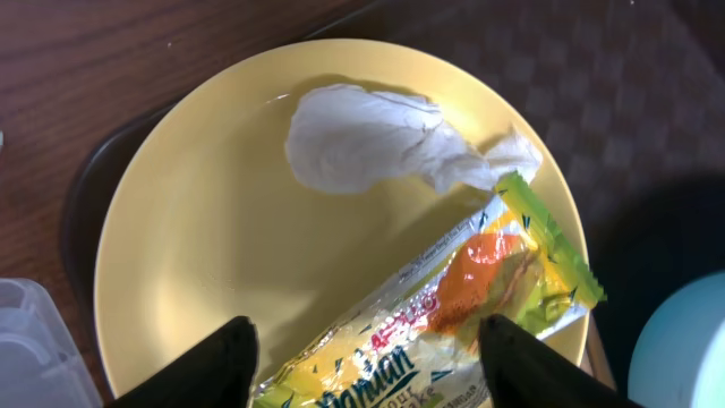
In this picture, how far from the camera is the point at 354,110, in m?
0.140 m

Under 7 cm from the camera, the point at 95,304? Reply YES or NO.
NO

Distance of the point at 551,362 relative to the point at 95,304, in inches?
6.1 in

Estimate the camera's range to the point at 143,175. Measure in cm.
14.5 cm

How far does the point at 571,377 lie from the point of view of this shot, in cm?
6.1 cm

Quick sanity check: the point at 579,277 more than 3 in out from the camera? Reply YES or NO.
YES

